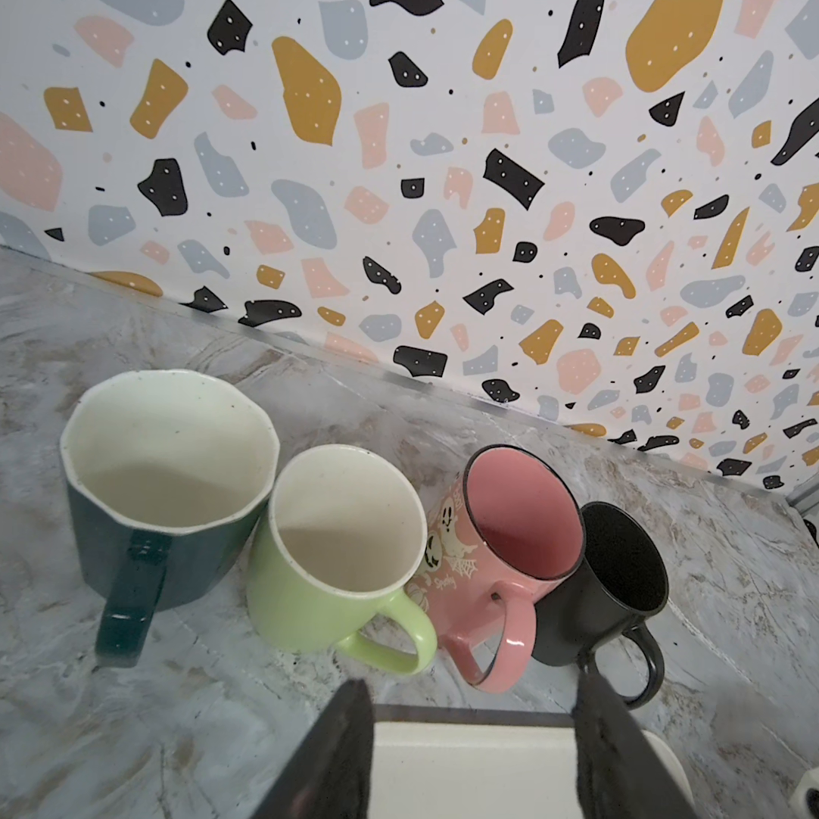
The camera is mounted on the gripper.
The sideways direction that takes the gripper away from the handle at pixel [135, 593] is right.
compared to the pink mug, the handle is more to the left in this shot.
